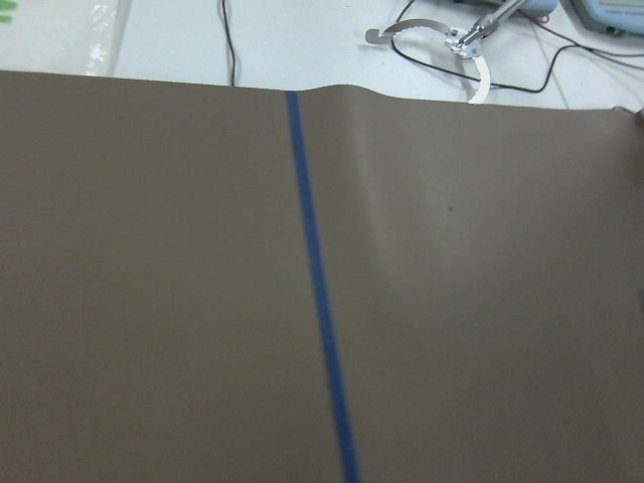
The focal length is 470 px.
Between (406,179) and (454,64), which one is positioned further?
(454,64)

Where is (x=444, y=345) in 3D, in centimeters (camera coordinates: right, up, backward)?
(8.6, -7.2, -33.0)

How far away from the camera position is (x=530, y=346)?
13.57 inches

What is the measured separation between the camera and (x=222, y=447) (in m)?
0.274

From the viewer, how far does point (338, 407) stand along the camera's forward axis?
0.297 metres

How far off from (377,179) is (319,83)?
23.3cm

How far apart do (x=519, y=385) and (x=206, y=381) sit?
0.704 ft

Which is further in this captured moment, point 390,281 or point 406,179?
point 406,179

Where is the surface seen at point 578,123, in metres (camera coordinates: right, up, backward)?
(0.253, 0.120, -0.463)

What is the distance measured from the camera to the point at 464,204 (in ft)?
1.277

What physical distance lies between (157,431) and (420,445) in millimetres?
161

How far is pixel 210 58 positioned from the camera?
54.1 centimetres

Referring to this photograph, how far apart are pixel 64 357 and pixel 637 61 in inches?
33.53

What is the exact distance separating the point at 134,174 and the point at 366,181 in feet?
0.578

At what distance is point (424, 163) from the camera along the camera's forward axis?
1.308 feet

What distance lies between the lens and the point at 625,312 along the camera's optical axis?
376 mm

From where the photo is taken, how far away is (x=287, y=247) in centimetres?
33.8

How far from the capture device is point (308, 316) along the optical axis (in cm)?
31.9

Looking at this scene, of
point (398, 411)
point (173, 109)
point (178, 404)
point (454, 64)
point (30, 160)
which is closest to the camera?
point (178, 404)

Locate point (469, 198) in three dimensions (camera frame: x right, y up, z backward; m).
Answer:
(0.123, 0.038, -0.393)

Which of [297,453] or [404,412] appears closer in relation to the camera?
[297,453]

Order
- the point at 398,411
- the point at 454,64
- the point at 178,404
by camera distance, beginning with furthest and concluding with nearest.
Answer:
the point at 454,64 > the point at 398,411 > the point at 178,404

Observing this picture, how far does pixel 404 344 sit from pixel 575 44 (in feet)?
2.032
